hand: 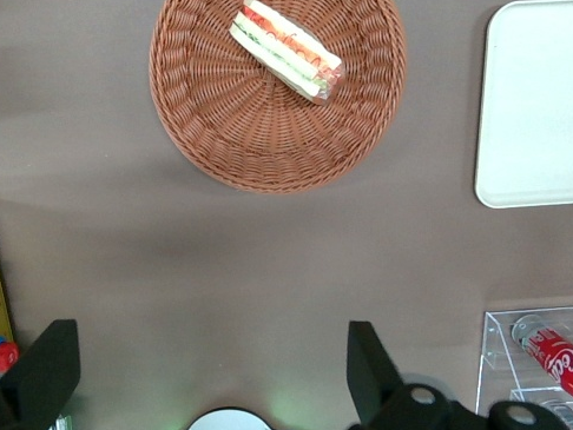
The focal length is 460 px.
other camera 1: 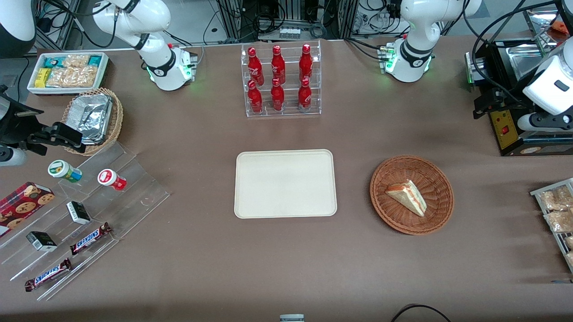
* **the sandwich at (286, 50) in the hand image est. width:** 2.0 inches.
